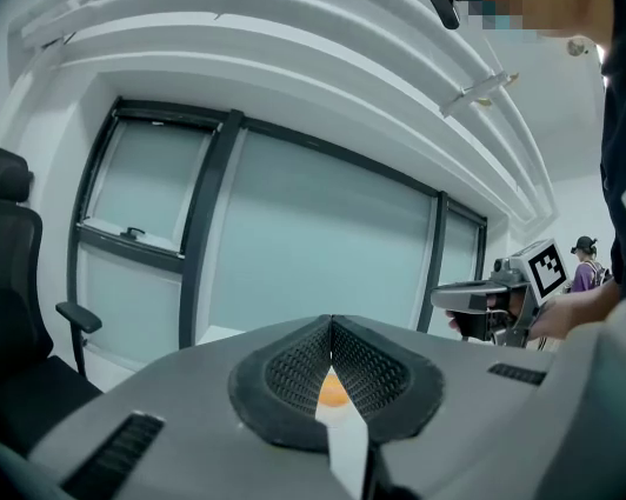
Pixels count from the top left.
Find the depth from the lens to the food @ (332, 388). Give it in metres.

0.360 metres

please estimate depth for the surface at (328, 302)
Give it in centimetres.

116.7 centimetres

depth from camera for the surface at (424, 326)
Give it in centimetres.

132.3 centimetres

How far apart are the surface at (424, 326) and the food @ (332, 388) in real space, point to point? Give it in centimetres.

136.7 centimetres

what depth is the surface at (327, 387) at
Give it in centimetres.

36.3 centimetres

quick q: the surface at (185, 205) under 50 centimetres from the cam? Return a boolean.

False

